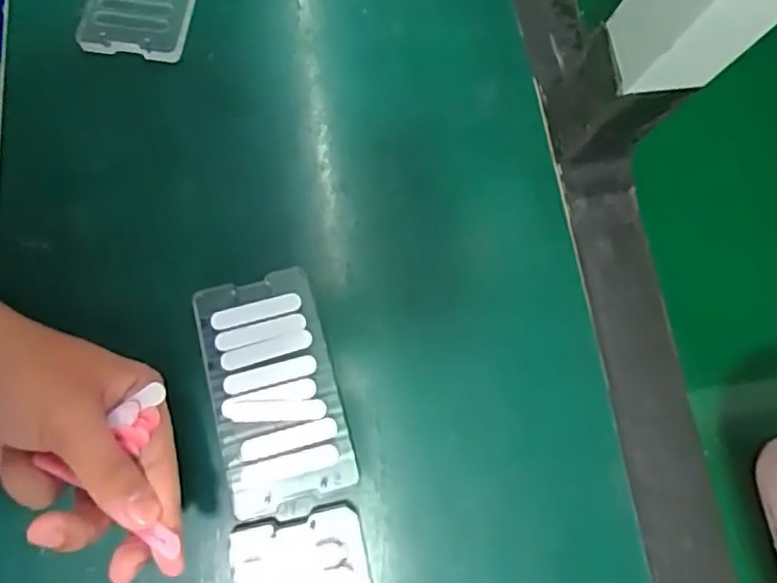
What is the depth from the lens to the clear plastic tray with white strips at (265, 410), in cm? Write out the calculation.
Edge pixels: (249, 283), (298, 518)
True size parallel to the image plane ≈ 13.2 cm
Apparent size = sqrt((298 - 249)^2 + (518 - 283)^2) = 240 px
Focal length ≈ 630 px
Distance from the camera = focal length * true size / apparent size = 630 * 13.2 / 240 = 34.6 cm
